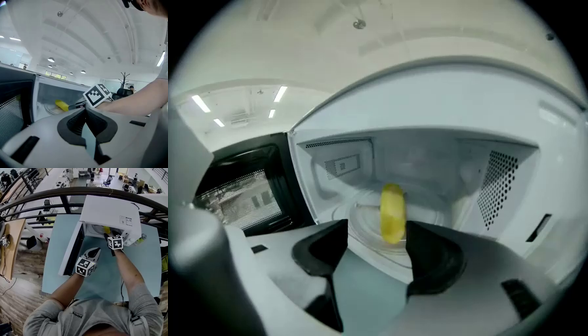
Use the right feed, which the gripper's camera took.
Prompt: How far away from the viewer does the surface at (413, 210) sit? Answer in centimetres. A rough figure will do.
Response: approximately 22 centimetres

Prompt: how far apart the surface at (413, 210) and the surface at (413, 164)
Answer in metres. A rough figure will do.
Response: approximately 0.14 metres

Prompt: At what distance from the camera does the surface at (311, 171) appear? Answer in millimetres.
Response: approximately 183 millimetres

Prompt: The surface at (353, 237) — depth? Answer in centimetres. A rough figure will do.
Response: approximately 17 centimetres

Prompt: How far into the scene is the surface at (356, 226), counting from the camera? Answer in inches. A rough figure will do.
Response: approximately 7 inches

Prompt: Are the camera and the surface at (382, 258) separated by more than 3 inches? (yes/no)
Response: yes

